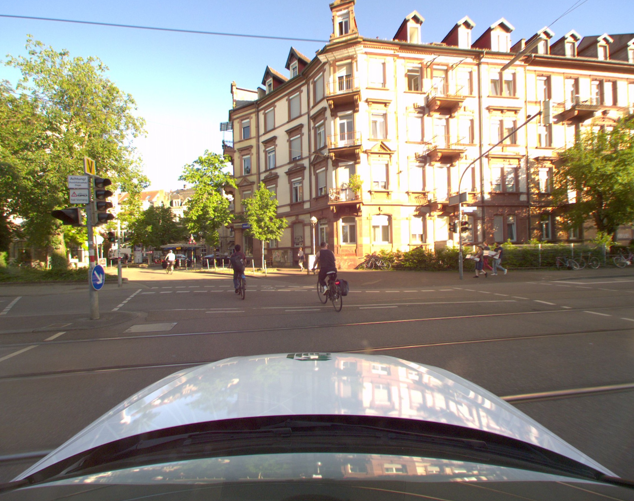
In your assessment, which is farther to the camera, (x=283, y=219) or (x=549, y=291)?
(x=283, y=219)

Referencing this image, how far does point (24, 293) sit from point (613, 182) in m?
31.5

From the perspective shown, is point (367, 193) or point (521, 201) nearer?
point (367, 193)

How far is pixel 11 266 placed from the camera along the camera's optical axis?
17488 millimetres

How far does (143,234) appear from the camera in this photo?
33264 millimetres

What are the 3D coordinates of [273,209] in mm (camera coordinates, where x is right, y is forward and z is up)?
(-3385, 20638, 3162)

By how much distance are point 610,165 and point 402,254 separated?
12.5 m

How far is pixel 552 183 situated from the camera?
67.5 feet

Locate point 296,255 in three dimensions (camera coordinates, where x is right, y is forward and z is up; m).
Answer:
(-1.79, 23.19, -0.45)

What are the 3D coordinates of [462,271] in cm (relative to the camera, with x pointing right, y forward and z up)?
(855, 1633, -123)

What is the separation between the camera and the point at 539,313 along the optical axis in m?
6.61

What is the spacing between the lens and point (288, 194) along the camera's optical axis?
23.8m

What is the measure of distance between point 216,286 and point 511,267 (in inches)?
651

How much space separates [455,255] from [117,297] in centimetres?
1736

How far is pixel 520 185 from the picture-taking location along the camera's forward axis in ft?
70.1

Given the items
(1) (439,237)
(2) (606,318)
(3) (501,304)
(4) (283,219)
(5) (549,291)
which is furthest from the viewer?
(4) (283,219)

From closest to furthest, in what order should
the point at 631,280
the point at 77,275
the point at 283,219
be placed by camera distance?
the point at 631,280, the point at 77,275, the point at 283,219

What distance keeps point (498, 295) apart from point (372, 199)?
11.4 meters

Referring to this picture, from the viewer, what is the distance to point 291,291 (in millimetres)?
10758

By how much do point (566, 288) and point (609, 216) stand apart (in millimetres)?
11934

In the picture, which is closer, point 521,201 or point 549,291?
point 549,291

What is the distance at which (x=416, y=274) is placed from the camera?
16690 mm

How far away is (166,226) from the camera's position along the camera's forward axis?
49984mm
